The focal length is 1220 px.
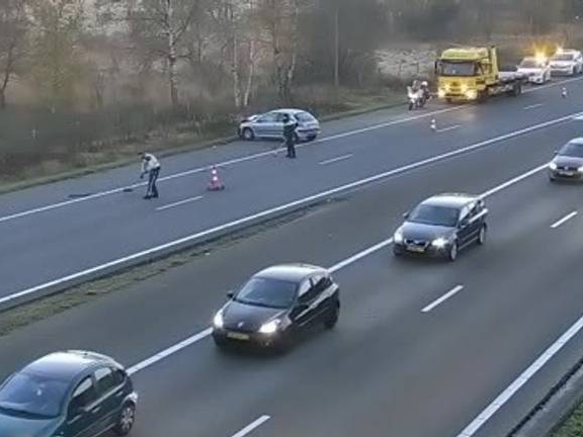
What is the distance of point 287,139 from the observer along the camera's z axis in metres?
45.5

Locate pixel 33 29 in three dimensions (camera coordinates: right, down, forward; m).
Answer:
(-12.23, -8.96, 57.65)

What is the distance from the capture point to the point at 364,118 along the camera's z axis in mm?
57555

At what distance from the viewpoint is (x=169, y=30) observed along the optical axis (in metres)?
56.6

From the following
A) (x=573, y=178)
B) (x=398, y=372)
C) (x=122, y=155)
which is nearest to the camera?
(x=398, y=372)

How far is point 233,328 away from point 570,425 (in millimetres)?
6401

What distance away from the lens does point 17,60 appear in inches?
2291

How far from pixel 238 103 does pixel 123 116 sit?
8.88 meters

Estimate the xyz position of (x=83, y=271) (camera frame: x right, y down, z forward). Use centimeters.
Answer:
(-480, 123, 2801)

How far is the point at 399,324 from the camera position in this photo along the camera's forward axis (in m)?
23.4

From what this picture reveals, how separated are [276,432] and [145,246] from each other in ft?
44.6

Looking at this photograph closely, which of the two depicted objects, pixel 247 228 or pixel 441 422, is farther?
pixel 247 228

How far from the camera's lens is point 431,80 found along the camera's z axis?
7194cm

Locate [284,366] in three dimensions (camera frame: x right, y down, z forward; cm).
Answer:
(-11, 254, 2083)

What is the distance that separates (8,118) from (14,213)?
1997 centimetres

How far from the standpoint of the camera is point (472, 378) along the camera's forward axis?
66.0 ft

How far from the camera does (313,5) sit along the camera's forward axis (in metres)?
68.5

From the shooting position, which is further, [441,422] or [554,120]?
[554,120]

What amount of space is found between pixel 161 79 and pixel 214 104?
422 centimetres

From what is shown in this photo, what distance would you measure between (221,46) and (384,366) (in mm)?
43897

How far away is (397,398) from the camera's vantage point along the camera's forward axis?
19.2 metres

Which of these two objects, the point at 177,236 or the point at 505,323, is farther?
the point at 177,236

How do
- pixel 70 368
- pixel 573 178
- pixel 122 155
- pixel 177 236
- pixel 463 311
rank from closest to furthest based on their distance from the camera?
1. pixel 70 368
2. pixel 463 311
3. pixel 177 236
4. pixel 573 178
5. pixel 122 155
